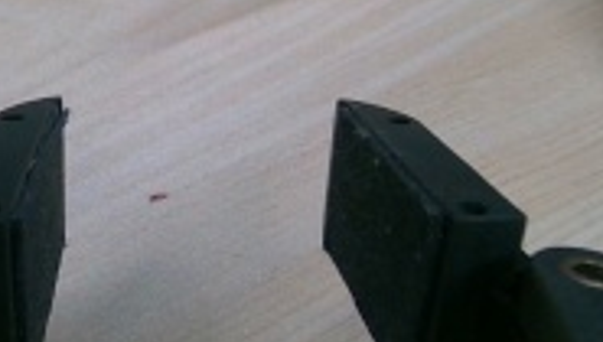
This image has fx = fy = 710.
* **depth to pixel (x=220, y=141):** 15.2 centimeters
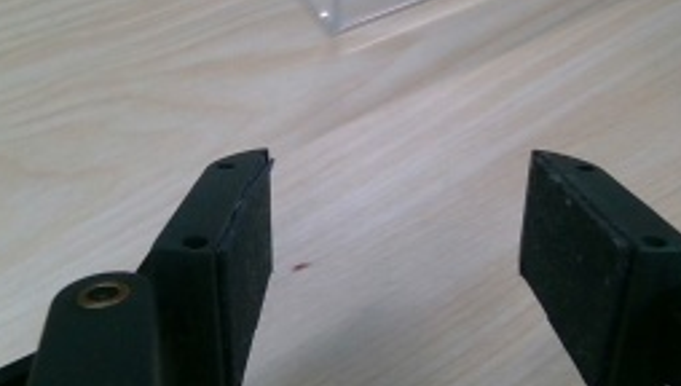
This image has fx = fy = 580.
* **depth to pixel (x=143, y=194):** 15.6 centimeters
